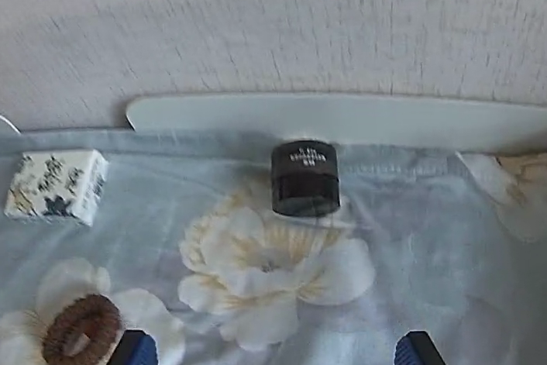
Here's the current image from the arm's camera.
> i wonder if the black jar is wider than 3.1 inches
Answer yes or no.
No
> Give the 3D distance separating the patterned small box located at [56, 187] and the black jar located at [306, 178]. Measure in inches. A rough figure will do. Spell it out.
Six inches
